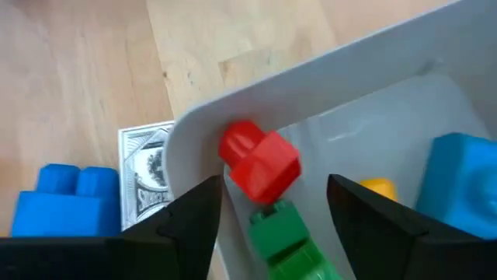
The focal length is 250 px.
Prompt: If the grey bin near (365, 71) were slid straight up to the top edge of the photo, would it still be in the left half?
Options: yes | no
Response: no

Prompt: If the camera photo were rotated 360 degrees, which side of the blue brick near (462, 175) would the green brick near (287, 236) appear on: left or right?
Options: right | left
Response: left

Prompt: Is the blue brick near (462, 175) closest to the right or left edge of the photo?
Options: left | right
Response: right

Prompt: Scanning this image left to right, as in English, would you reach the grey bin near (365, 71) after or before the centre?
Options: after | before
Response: after

